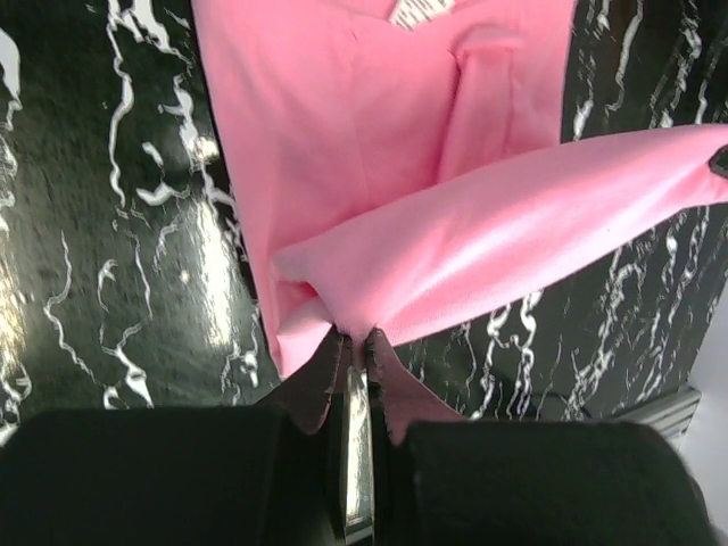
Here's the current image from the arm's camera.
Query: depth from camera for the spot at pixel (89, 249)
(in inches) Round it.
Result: Approximately 9 inches.
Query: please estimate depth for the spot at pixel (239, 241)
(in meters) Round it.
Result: The camera is 0.26 meters from the spot at pixel (239, 241).
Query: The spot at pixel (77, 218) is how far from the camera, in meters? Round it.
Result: Roughly 0.21 meters from the viewpoint.
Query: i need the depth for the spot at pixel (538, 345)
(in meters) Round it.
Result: About 0.44 meters.
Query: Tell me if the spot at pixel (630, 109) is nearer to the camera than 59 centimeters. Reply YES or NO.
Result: YES
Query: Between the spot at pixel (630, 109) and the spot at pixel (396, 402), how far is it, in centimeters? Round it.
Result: Looks like 41 centimeters.
